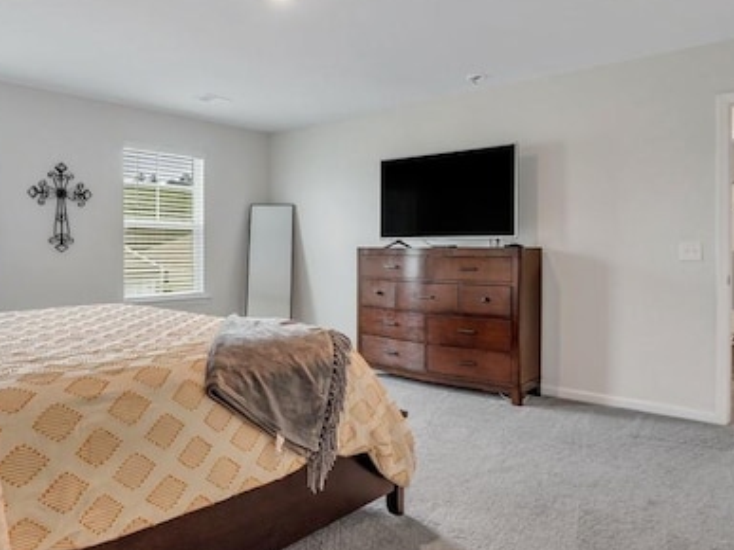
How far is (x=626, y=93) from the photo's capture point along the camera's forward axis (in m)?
4.13

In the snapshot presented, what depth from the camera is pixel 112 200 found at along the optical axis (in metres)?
4.80

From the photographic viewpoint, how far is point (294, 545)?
215cm

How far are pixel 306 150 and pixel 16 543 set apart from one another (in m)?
4.95

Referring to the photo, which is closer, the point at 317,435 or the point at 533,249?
the point at 317,435

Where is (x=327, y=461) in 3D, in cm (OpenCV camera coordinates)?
(-15, 65, 204)

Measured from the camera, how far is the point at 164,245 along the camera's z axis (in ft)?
17.4

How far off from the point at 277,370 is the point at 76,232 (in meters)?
3.35

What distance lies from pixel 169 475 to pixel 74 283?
11.4 ft

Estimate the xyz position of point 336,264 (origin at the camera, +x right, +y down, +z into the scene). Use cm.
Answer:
(-32, -11, 574)

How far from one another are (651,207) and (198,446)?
347 cm

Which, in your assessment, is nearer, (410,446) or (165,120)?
(410,446)

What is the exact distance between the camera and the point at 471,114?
4.81 meters

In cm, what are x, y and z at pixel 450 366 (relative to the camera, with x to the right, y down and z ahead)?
(61, 69, 451)

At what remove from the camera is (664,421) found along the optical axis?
3899mm

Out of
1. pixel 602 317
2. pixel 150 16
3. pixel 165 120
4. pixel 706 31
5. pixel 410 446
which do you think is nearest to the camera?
pixel 410 446

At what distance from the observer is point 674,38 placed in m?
3.71

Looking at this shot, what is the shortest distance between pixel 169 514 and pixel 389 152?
13.6ft

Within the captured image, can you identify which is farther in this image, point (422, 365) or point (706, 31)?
point (422, 365)

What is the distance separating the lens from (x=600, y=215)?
4.29 m

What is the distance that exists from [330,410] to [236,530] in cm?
50

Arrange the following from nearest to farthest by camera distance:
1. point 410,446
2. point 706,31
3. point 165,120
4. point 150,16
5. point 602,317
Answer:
point 410,446, point 150,16, point 706,31, point 602,317, point 165,120

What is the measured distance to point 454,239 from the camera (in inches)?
193
